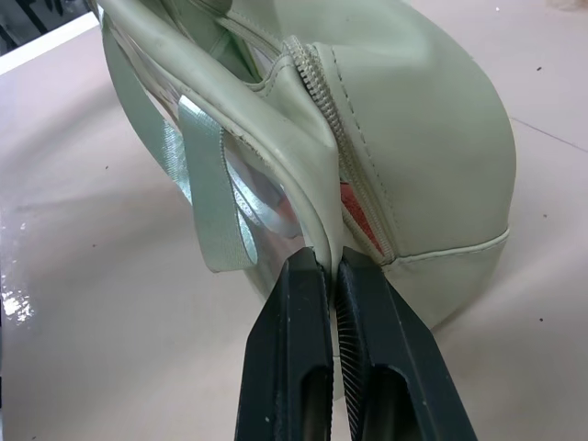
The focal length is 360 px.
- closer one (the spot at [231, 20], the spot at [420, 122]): The spot at [420, 122].
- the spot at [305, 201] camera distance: 8.2cm.
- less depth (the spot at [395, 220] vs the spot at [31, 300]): The spot at [395, 220].
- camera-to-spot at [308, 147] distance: 8.5cm.
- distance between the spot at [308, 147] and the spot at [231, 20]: 6.7cm.
